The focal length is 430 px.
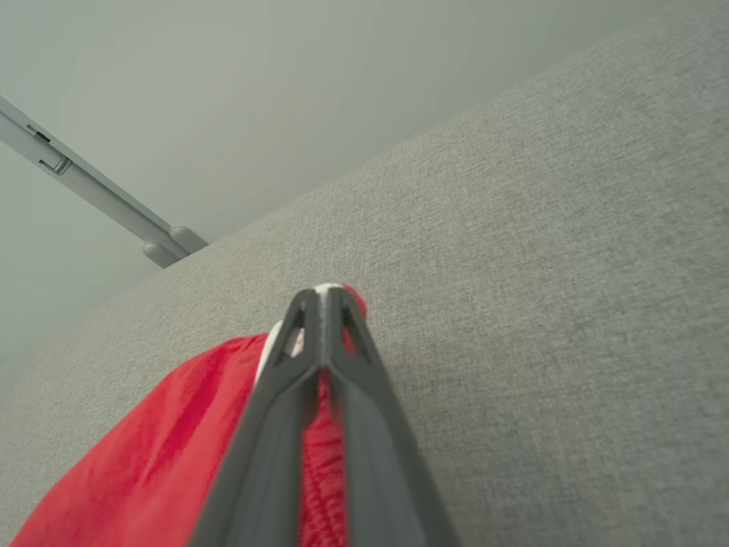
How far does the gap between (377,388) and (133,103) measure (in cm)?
55.0

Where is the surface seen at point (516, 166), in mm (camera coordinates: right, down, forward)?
(66, -46, 193)

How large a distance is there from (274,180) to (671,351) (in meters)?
0.531

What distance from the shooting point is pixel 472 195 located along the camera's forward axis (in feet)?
0.646

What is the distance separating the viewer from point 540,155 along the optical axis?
191 mm

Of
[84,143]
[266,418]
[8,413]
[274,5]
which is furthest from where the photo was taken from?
[84,143]

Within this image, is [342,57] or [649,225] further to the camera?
[342,57]

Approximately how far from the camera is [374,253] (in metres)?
0.205

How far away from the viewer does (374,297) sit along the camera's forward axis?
188mm

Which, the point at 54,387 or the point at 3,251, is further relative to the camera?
the point at 3,251

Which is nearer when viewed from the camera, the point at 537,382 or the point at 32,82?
the point at 537,382

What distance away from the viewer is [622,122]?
0.179 m

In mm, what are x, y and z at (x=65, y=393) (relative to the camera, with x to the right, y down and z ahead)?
(-220, 90, 291)

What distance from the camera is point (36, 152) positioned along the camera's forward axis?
20.80 inches

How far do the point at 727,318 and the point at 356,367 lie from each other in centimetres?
10.4

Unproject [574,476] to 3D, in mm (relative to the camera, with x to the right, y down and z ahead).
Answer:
(54, 52, 117)

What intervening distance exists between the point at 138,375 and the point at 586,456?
23.8 cm

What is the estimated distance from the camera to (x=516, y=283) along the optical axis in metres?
0.158

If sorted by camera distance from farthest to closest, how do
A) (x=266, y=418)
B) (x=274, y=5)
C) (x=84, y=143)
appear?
(x=84, y=143) → (x=274, y=5) → (x=266, y=418)

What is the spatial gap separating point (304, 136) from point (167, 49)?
0.183m

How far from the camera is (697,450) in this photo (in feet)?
0.356

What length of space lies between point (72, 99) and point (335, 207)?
1.464 ft

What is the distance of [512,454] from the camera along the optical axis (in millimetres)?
127
